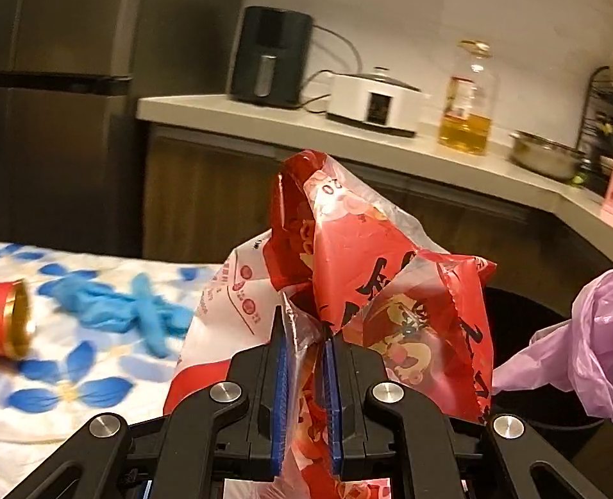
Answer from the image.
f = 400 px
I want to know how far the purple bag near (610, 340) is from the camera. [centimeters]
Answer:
12.5
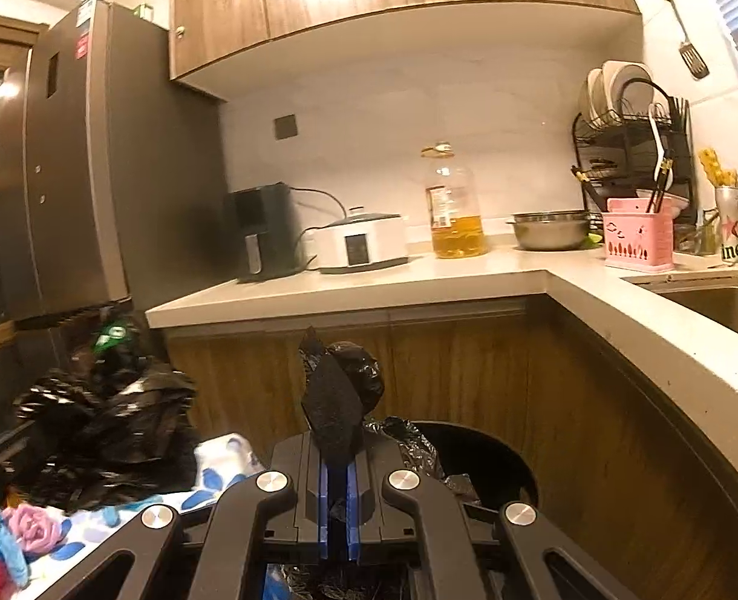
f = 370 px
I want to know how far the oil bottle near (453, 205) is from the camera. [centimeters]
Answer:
103.3
